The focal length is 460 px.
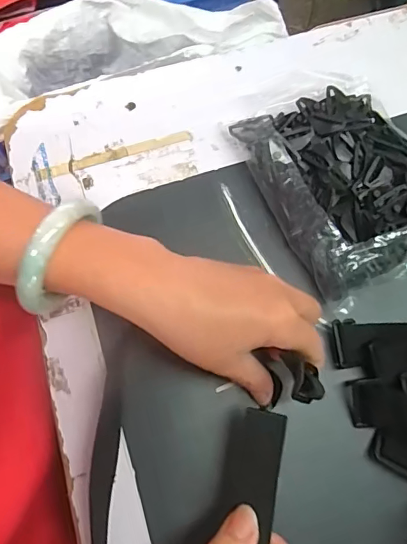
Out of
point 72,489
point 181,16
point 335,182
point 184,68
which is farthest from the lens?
point 181,16

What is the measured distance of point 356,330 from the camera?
0.343 m

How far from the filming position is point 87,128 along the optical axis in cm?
38.2

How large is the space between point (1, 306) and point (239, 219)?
207 millimetres

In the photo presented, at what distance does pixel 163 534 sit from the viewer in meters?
0.317

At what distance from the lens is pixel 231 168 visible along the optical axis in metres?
0.379

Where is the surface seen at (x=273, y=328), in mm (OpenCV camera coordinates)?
(41, 31, 280)

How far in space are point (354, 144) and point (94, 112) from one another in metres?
0.220

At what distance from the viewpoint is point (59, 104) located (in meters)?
0.383

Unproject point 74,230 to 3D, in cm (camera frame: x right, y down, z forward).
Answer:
(-7.4, -2.4, 26.1)

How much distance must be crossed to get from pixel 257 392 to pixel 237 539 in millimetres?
83

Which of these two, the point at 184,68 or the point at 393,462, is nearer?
the point at 393,462

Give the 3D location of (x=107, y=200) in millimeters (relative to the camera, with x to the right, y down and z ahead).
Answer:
(-78, -59, 366)

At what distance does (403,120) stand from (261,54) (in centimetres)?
14.0

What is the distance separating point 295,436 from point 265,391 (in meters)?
0.042

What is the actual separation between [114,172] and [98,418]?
186 mm

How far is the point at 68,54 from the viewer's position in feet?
1.914

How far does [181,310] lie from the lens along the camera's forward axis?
0.271 meters

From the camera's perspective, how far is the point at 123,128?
38.1cm

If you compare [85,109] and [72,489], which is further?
[85,109]

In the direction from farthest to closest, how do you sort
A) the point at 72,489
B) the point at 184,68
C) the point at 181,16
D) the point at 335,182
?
the point at 181,16
the point at 184,68
the point at 335,182
the point at 72,489

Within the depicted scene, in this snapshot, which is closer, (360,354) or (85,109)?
(360,354)

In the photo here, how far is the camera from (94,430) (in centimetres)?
33.1
